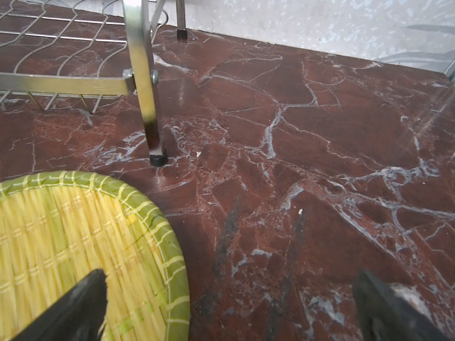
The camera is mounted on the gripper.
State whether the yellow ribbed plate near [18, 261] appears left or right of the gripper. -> left
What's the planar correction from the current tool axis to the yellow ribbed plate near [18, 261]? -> 5.1 in to the left; 1.8 in down
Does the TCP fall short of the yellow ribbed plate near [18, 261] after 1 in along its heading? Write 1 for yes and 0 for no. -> 1
